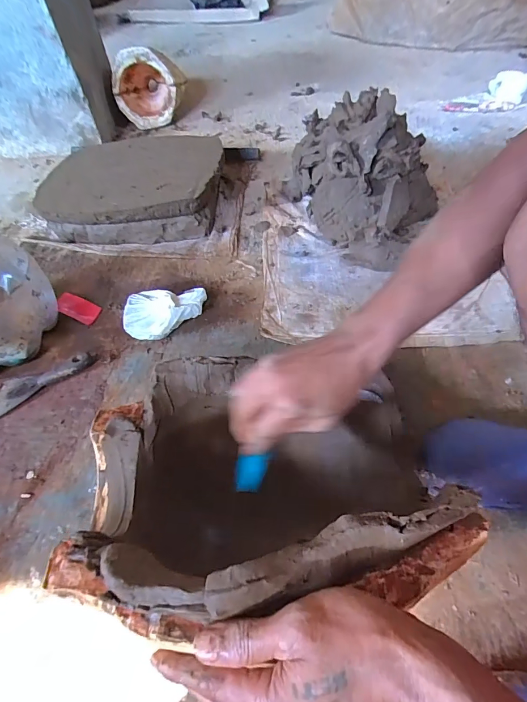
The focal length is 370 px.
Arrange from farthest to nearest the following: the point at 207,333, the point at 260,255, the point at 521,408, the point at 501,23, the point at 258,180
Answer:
the point at 501,23 → the point at 258,180 → the point at 260,255 → the point at 207,333 → the point at 521,408

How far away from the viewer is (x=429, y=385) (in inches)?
22.10

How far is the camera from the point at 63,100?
1054 mm

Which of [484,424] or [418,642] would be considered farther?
[484,424]

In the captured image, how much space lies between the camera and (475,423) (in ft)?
1.579

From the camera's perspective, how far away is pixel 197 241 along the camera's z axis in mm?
820

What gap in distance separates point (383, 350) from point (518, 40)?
1.941 metres

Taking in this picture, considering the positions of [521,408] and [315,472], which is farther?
[521,408]

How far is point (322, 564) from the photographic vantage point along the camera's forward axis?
9.60 inches

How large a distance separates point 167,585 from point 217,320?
487mm

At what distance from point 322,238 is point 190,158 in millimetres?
345

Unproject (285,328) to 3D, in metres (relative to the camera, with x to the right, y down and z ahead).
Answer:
(0.039, -0.040, 0.653)

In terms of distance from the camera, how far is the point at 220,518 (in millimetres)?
413

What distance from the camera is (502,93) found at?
1.131 metres

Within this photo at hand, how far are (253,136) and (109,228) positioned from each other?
0.603 meters

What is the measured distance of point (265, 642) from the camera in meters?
0.211

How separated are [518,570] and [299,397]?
0.342m

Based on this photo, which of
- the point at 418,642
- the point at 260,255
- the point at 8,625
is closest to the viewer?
the point at 418,642

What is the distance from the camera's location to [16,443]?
0.543 metres

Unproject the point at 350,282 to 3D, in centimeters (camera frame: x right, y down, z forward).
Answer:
(16.7, -13.1, 71.3)

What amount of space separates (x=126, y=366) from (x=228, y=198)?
511 mm

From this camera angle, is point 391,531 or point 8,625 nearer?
point 391,531

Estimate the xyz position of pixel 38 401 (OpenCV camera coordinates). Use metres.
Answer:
(-0.356, 0.079, 0.588)
